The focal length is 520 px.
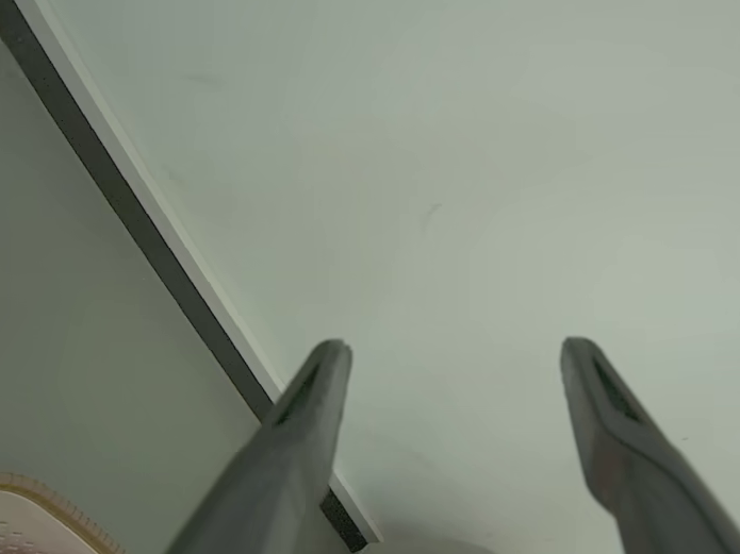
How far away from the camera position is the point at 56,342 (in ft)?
1.862

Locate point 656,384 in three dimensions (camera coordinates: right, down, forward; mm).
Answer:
(363, 136, 609)

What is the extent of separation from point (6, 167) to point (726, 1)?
70.5cm

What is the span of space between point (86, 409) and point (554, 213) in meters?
0.538

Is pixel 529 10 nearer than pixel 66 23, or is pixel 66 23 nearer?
pixel 529 10

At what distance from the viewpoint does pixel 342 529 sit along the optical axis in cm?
86.9

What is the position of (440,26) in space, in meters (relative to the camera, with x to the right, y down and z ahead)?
(0.067, -0.236, 0.497)

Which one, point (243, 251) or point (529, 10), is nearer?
point (529, 10)

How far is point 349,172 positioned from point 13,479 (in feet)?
1.305

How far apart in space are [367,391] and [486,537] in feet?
1.119

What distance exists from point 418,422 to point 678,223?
1.410 ft

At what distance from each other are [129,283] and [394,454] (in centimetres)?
43.0

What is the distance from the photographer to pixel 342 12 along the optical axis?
51.4 cm

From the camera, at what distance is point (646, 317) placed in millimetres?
574

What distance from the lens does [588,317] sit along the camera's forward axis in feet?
1.944

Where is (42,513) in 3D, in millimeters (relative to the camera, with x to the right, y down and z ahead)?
(-220, 160, 363)

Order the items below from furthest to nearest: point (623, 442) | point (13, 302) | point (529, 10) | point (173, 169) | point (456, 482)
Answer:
point (456, 482)
point (173, 169)
point (13, 302)
point (529, 10)
point (623, 442)

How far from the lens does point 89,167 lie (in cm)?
65.7

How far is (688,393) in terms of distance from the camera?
0.605 metres

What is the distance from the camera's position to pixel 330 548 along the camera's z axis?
2.758 feet

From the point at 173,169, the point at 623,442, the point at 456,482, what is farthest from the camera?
the point at 456,482

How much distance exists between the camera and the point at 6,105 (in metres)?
0.592
